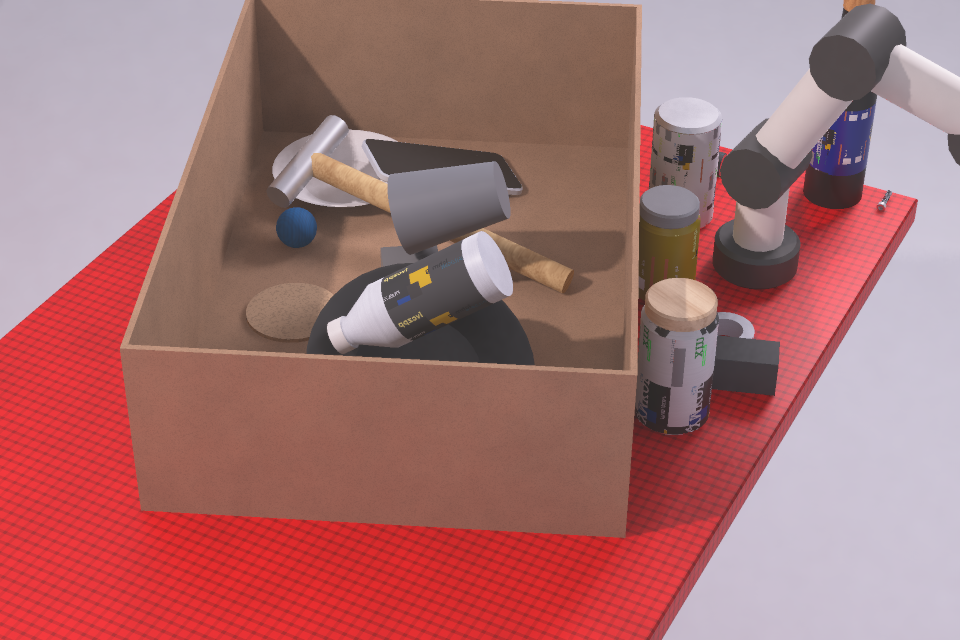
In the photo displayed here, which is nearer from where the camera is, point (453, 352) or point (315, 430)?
point (315, 430)

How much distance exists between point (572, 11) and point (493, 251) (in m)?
0.434

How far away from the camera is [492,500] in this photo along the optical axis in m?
1.567

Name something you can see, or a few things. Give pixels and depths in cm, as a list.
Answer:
- ball (296, 227): 187.4 cm

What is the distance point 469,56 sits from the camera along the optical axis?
78.77 inches

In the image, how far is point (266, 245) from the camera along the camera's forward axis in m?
1.904

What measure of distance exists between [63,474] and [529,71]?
0.670 metres

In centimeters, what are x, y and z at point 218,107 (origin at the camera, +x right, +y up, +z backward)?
(-24.5, 19.9, -181.9)

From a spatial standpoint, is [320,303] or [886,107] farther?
[886,107]

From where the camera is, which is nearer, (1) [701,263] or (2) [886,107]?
(1) [701,263]

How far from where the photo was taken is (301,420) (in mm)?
1531

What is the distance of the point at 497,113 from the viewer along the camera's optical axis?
203.9cm

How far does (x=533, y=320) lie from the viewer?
1810mm

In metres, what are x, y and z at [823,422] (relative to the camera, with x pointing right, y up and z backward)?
(0.503, -0.150, -2.837)

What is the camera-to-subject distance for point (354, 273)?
186.8cm

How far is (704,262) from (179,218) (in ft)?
1.733

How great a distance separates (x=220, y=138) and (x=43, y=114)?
1770 mm

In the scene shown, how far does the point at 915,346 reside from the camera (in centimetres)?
298.3
